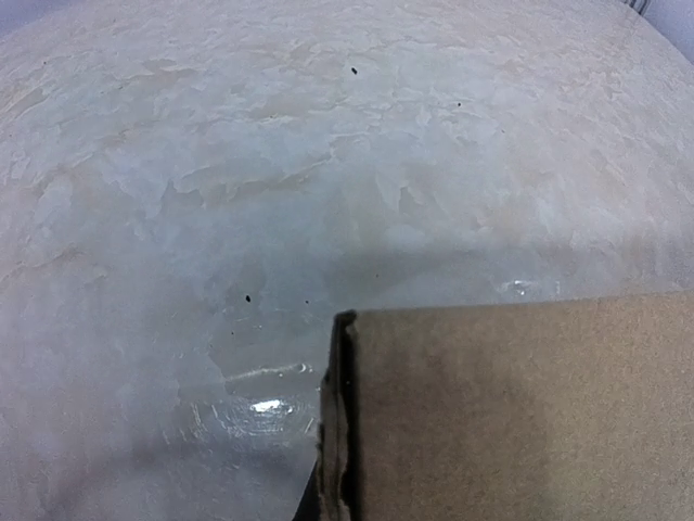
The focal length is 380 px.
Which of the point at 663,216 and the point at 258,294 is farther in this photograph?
the point at 663,216

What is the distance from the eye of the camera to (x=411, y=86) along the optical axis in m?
0.211

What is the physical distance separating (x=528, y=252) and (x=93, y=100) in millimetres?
269

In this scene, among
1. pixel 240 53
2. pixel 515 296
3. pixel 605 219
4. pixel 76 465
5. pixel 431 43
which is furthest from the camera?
pixel 431 43

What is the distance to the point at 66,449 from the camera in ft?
0.351

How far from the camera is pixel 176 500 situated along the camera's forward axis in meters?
0.105

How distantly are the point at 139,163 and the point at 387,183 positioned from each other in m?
0.126

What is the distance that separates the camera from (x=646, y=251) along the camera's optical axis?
169 mm

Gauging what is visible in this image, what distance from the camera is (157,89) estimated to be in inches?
7.88

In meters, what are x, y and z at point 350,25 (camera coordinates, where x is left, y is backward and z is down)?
(-0.002, -0.244, -0.172)

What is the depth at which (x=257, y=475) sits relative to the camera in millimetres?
113

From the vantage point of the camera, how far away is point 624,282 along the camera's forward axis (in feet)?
0.519

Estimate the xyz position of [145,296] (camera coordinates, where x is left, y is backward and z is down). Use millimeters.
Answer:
(82, -140, 14)

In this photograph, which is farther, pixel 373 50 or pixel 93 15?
pixel 93 15

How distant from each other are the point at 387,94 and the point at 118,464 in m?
0.221

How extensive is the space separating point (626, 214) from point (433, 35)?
18.3cm

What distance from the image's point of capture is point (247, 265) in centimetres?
15.0
